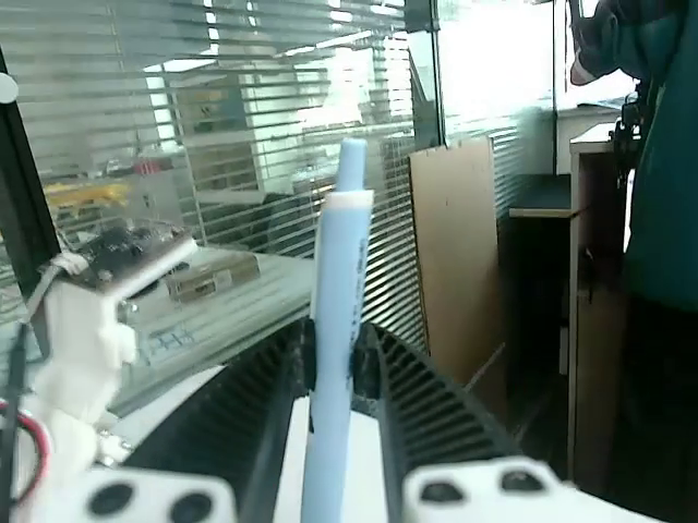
Question: depth from camera for the light-blue pen located at [336, 328]
1. 6.3 centimeters 2. 12.9 centimeters 3. 9.0 centimeters
Answer: 2.

Question: Can you see whether point [470, 371] or point [297, 173] is farther from the camera?
1. point [470, 371] 2. point [297, 173]
Answer: 1.

Question: how much farther is point [555, 51] compared to point [194, 502]
1. 166.9 centimeters 2. 250.4 centimeters 3. 111.2 centimeters 4. 74.1 centimeters
Answer: 1.

Question: Need to know if point [477, 230] is further from the camera than point [315, 361].
1. Yes 2. No
Answer: 1.

Question: how far is the light-blue pen located at [336, 328] from point [315, 361] in real life
Answer: 1.1 centimeters

Question: How far would I have to move to get from point [477, 230] to point [470, 371] in a straight line?
1. 20.3 centimeters 2. 9.7 centimeters 3. 42.6 centimeters
Answer: 3.

Question: Determine the distance from point [297, 173] to point [504, 94].
1. 86.5 centimeters 2. 185.8 centimeters
Answer: 1.

Question: i need the depth for point [504, 94]
1. 147.7 centimeters 2. 307.8 centimeters
Answer: 1.

